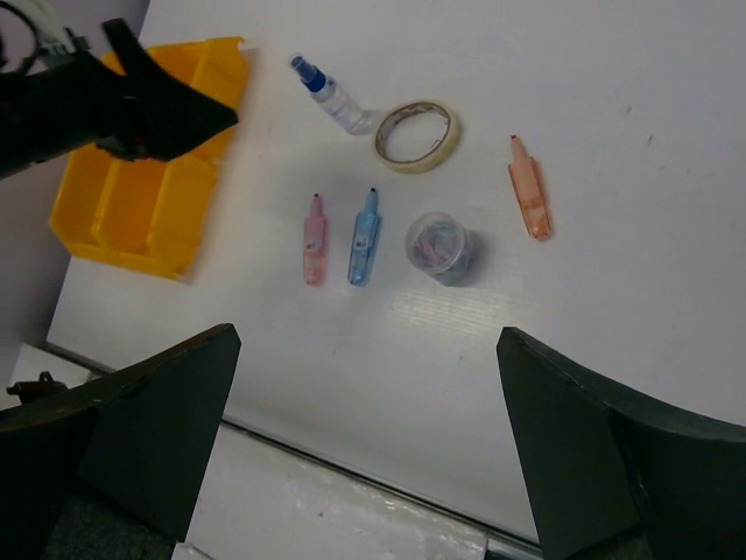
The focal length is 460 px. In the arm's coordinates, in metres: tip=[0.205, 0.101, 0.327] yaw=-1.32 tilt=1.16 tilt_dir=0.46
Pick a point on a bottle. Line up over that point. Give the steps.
Bottle: pixel (328, 92)
Spot straight below the gripper: (528, 370)
Offset right in the image: about -0.171 m
Offset up in the image: about 0.290 m
Image right, in the arm's axes = (cos(yaw), sin(yaw)) = (cos(-1.32), sin(-1.32)) = (0.248, -0.969)
Image up, in the arm's axes = (-sin(yaw), cos(yaw)) = (0.969, 0.248)
Move = offset right * image right + offset up * image up = -0.171 * (0.248, -0.969) + 0.290 * (0.969, 0.248) = (0.239, 0.238) m
Target = tip + move = (0.205, 0.101) + (0.239, 0.238) = (0.444, 0.339) m
Length of the move = sqrt(0.239^2 + 0.238^2) = 0.337 m
Lined up already (within 0.02 m)? 0.337 >= 0.02, so no
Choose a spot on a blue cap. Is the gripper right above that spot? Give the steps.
Blue cap: pixel (311, 76)
Spot straight below the gripper: (528, 370)
Offset right in the image: about -0.174 m
Offset up in the image: about 0.292 m
Image right, in the arm's axes = (cos(yaw), sin(yaw)) = (cos(-1.32), sin(-1.32)) = (0.248, -0.969)
Image up, in the arm's axes = (-sin(yaw), cos(yaw)) = (0.969, 0.248)
Move = offset right * image right + offset up * image up = -0.174 * (0.248, -0.969) + 0.292 * (0.969, 0.248) = (0.240, 0.241) m
Target = tip + move = (0.205, 0.101) + (0.240, 0.241) = (0.445, 0.342) m
Length of the move = sqrt(0.240^2 + 0.241^2) = 0.340 m
Lined up (within 0.02 m)? 0.340 >= 0.02, so no
